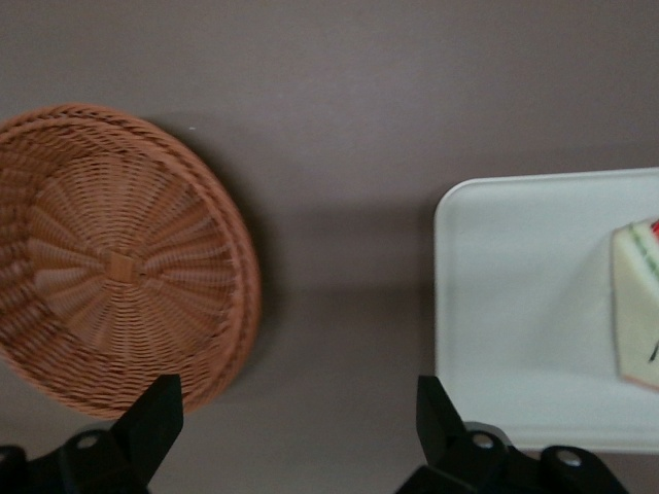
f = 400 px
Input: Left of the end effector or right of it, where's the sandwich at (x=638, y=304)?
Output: right
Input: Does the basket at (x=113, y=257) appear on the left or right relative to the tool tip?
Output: left
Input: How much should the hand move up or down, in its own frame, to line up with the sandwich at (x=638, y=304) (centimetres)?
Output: 2.4 down
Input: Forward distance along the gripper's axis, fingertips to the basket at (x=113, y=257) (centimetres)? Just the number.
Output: 23.2
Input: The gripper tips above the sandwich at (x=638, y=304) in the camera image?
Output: no
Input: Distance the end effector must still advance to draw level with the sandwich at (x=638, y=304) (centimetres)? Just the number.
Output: 18.2
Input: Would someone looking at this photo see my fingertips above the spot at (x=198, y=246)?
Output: no
